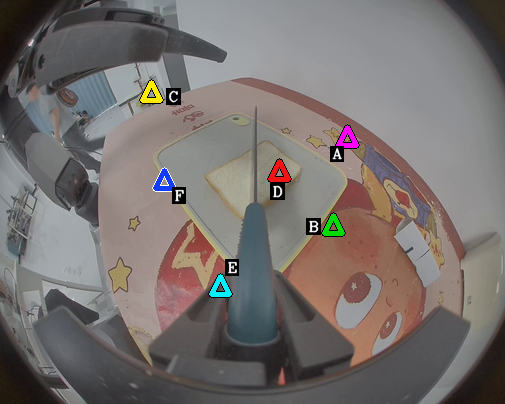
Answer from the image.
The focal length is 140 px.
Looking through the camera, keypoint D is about 16.6 cm away.
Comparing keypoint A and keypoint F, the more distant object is keypoint A.
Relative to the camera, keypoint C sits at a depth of 167.0 cm.
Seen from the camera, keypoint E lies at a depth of 6.9 cm.
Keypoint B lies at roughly 14.8 cm from the camera.
